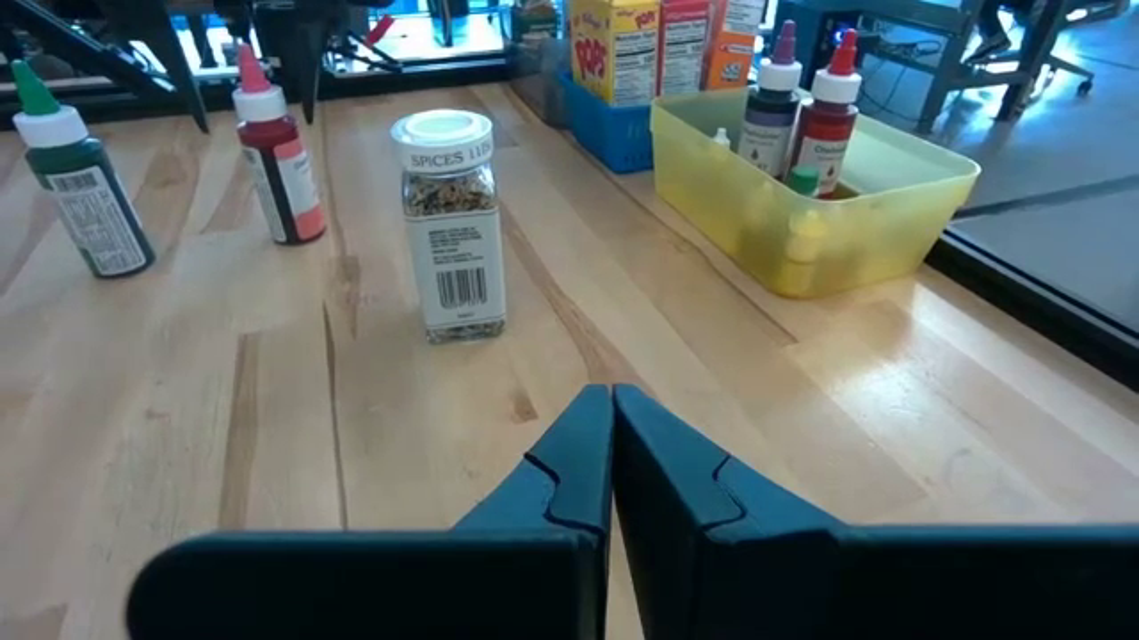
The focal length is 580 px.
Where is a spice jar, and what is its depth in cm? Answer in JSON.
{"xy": [445, 143], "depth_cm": 24.2}
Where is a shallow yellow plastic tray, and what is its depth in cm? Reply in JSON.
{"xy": [815, 248], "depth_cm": 30.9}
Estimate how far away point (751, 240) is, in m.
0.345
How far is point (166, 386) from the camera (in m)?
0.276
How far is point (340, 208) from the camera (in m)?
0.425
